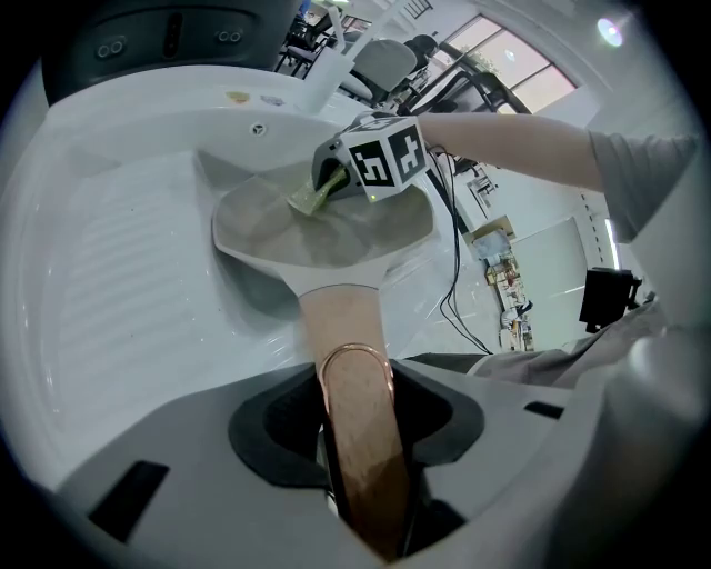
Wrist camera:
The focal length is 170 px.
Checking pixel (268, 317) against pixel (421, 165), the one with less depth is pixel (268, 317).
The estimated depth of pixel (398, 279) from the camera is 20.1 cm.
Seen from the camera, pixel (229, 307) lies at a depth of 11.7 cm.
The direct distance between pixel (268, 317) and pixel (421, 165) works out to 22.3 cm.
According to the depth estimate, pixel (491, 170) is 224.9 cm from the camera.
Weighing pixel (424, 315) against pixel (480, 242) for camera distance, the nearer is pixel (424, 315).
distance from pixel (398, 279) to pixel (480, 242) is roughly 405.4 cm
